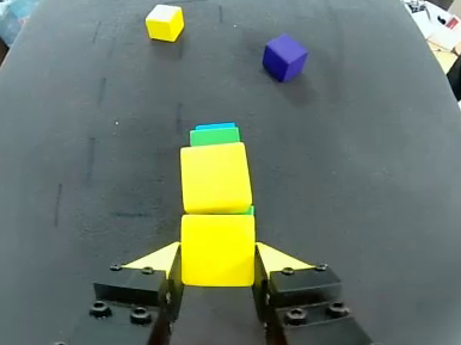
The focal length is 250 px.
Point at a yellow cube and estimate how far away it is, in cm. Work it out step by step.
Position in the image: (217, 248)
Endpoints: (180, 251), (256, 251)
Size in the image = 256 - 180 = 76 px
Actual size ~ 3.3 cm
Distance = focal length * actual size / size in the image = 250 * 3.3 / 76 = 10.9 cm
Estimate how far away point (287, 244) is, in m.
0.19
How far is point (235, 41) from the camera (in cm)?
26.2
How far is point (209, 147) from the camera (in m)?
0.12
